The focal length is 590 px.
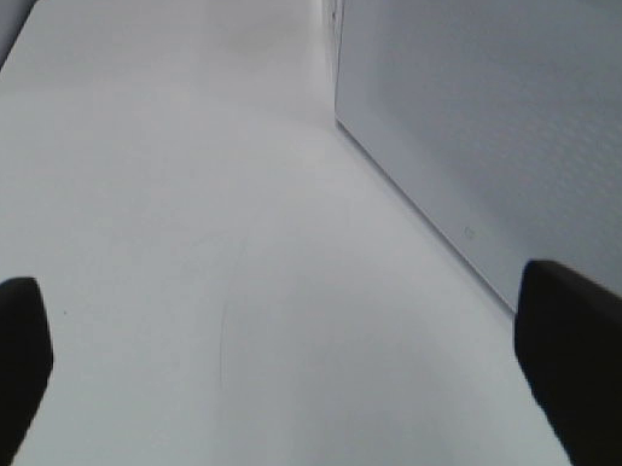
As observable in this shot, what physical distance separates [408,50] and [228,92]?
227mm

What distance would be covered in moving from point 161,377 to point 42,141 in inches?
10.53

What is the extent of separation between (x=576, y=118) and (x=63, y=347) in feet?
1.156

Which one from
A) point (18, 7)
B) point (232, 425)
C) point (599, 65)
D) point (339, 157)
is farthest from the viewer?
point (18, 7)

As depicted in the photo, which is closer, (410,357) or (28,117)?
(410,357)

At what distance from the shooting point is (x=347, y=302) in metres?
0.442

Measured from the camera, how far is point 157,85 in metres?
0.588

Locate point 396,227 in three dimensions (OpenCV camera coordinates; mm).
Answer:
(69, -5, 485)

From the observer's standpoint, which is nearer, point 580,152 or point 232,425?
point 580,152

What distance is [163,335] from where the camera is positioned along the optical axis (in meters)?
0.422

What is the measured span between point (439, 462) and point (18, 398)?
31.5 cm

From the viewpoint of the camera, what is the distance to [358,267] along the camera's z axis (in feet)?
1.512

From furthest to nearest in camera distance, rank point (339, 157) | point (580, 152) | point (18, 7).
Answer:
point (18, 7)
point (339, 157)
point (580, 152)

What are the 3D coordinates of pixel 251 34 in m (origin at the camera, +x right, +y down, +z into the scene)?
(-0.065, -0.220, 0.644)

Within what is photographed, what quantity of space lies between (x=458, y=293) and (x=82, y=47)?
465mm

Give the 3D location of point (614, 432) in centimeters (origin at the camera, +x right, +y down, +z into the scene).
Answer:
(4.6, 3.0, 9.6)

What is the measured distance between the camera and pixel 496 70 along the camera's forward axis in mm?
349

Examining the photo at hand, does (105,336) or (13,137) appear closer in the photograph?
(105,336)

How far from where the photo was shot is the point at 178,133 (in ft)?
1.792

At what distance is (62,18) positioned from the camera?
2.156 feet

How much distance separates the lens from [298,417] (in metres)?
0.390

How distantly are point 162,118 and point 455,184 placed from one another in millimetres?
286

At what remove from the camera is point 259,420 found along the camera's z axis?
388 millimetres
